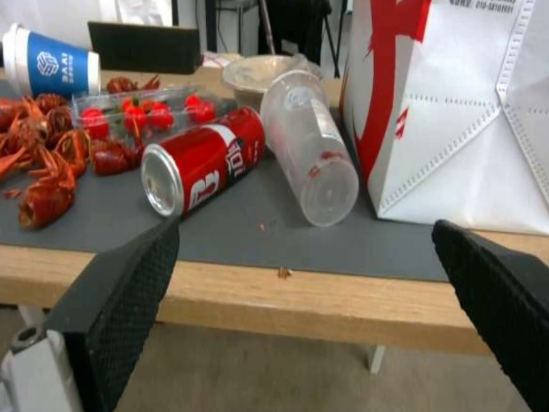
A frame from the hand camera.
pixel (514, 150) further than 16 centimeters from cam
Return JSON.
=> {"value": true}
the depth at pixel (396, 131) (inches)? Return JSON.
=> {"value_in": 10.8}
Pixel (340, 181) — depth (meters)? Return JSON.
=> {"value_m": 0.280}
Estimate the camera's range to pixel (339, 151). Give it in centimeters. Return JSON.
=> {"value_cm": 27.6}
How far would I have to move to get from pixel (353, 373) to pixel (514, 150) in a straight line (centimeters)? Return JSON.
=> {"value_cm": 98.6}
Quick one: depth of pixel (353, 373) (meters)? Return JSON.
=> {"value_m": 1.120}
